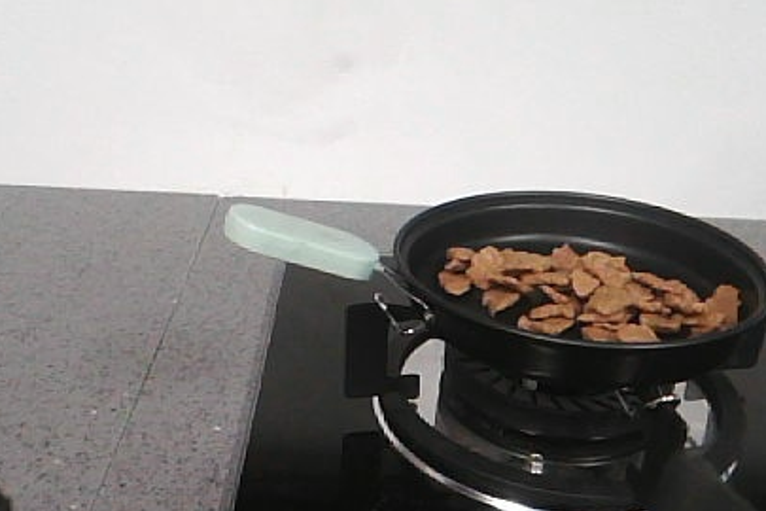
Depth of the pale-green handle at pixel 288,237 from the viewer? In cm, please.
36
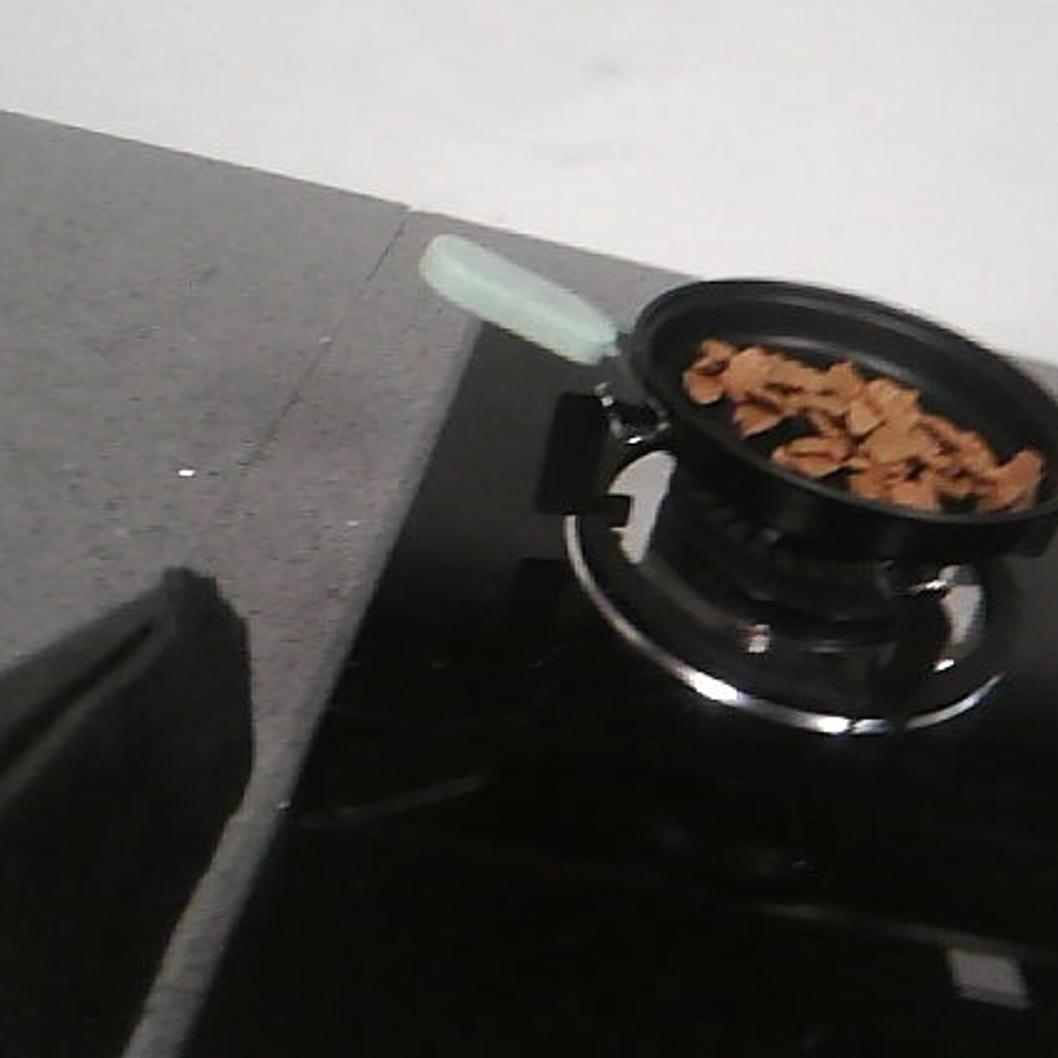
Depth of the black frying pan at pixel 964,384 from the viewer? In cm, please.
50
